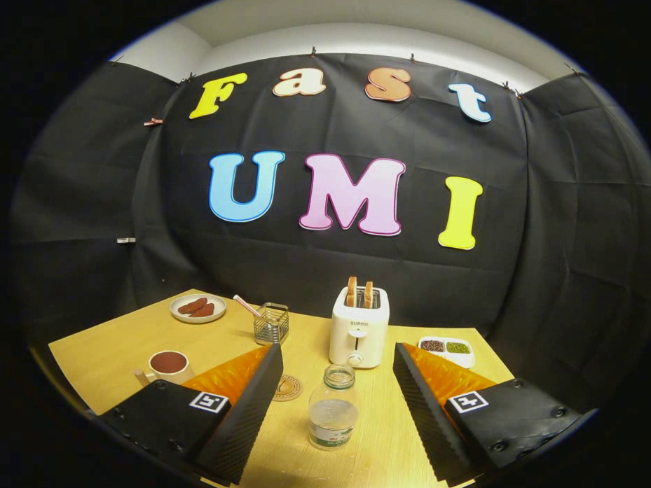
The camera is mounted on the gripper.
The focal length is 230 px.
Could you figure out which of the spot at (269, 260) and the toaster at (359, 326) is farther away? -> the spot at (269, 260)
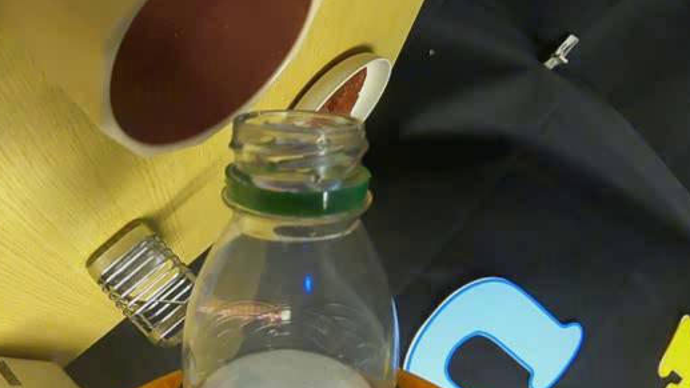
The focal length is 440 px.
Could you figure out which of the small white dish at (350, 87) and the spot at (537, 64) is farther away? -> the spot at (537, 64)
